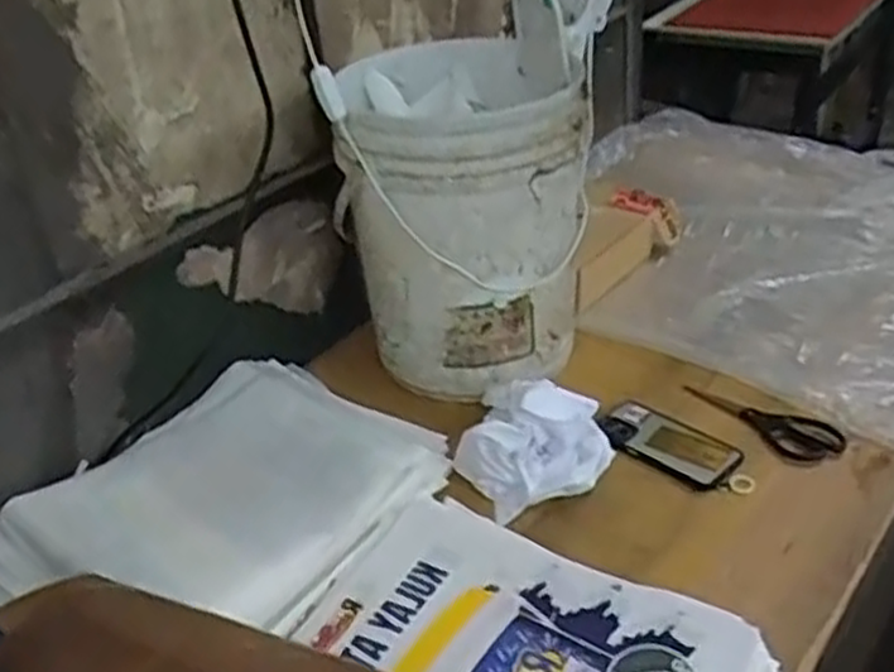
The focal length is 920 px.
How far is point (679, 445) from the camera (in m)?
1.025
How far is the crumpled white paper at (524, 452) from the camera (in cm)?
100.9
